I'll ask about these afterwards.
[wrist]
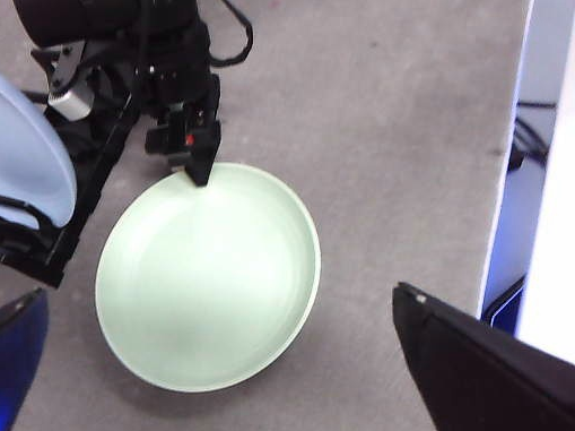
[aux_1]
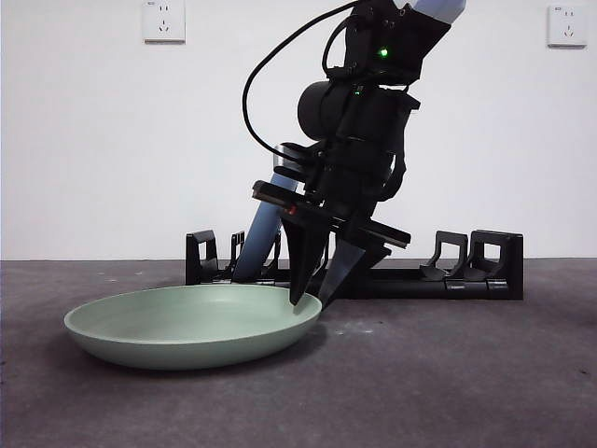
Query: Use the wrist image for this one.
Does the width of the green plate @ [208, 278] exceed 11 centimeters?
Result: yep
